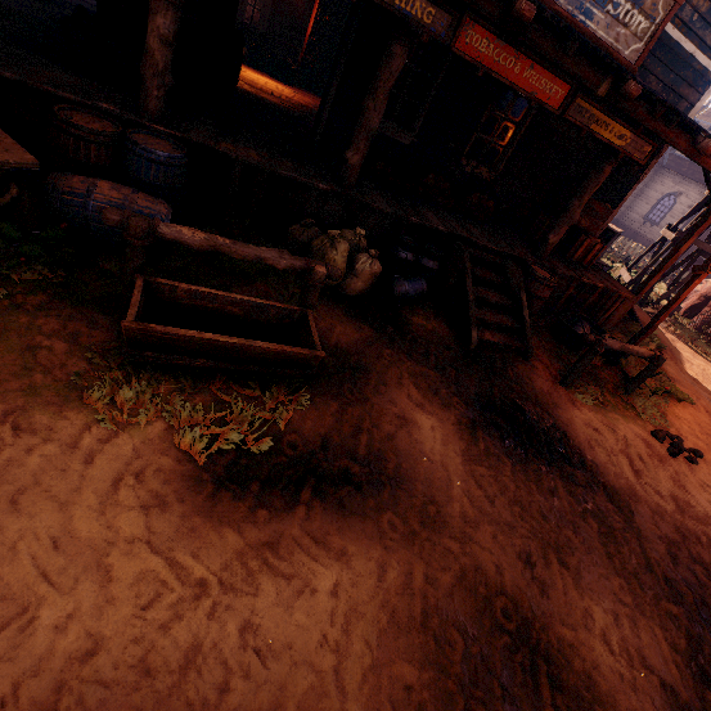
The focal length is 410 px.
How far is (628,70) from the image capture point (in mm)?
5395

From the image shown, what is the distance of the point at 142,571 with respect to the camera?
2.27 metres

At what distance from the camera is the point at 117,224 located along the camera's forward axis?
3.25 m

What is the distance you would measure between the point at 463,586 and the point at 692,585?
109 inches

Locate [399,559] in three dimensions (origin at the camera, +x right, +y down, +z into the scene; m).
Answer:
(0.32, 1.45, 2.94)

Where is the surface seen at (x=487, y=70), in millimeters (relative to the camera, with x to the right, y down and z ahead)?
(1655, -3559, 5033)

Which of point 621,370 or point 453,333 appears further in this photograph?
point 621,370

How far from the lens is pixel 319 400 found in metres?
3.85

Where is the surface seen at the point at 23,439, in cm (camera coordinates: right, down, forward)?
(-201, 50, 256)

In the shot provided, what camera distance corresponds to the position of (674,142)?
20.4 ft

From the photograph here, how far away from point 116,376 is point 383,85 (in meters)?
4.49

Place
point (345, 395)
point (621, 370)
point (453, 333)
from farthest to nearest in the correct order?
1. point (621, 370)
2. point (453, 333)
3. point (345, 395)

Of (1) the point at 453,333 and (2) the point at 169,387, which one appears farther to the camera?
(1) the point at 453,333

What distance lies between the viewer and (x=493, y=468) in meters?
4.10

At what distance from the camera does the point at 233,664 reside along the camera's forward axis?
2.12m

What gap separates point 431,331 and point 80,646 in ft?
16.0

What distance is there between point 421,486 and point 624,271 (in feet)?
45.3

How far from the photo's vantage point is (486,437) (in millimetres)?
4441

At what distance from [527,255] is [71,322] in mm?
6933

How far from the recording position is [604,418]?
5981 mm

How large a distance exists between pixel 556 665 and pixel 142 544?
2810mm

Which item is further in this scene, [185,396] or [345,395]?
[345,395]

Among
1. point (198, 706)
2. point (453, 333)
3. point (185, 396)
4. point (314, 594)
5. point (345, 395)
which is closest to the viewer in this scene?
point (198, 706)
